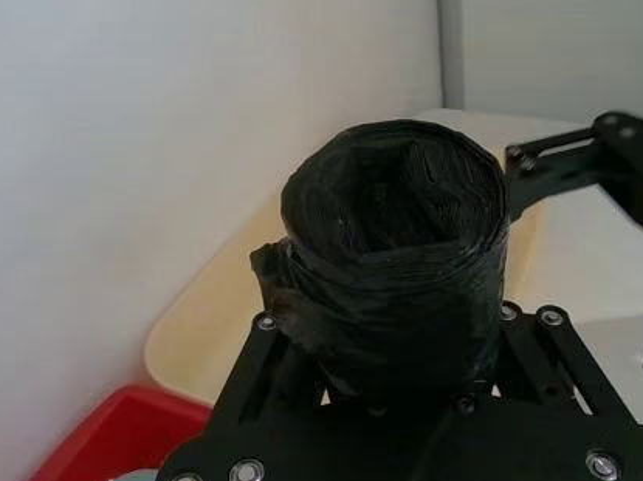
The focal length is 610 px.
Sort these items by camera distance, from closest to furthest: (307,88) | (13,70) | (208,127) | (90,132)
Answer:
1. (13,70)
2. (90,132)
3. (208,127)
4. (307,88)

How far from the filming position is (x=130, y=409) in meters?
0.442

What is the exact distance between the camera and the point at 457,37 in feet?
3.069

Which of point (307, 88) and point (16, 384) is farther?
point (307, 88)

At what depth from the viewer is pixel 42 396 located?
412 mm

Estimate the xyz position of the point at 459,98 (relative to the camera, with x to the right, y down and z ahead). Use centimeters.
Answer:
(22.9, -23.7, 98.5)

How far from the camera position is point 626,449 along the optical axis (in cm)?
11.1

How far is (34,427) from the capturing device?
1.348 feet

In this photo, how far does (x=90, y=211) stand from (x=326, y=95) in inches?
12.98

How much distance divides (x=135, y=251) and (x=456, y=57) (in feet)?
2.208

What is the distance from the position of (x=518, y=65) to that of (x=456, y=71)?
10.2cm

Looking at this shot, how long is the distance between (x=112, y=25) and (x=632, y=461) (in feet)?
1.335

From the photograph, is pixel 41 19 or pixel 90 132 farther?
pixel 90 132

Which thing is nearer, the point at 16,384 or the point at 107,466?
the point at 16,384

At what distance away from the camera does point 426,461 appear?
119 millimetres

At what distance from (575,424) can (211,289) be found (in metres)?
0.445

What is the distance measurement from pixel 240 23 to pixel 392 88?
1.144ft

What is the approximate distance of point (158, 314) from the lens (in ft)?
1.632

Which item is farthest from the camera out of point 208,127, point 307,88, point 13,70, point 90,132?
point 307,88

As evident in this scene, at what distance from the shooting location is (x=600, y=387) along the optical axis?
138mm

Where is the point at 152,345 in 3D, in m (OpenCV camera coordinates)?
(-0.125, 0.078, 0.475)

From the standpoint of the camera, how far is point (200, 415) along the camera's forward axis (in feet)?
1.360

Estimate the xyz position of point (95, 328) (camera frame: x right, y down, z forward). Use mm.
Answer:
(-155, 61, 443)
